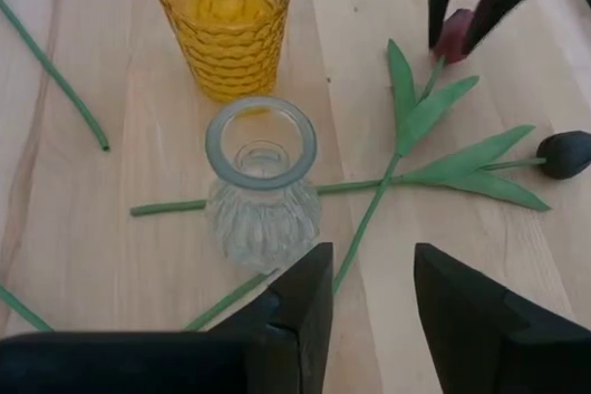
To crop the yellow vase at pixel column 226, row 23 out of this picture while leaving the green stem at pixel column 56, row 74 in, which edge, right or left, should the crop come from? right
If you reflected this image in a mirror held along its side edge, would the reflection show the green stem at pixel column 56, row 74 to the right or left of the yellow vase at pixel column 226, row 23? right
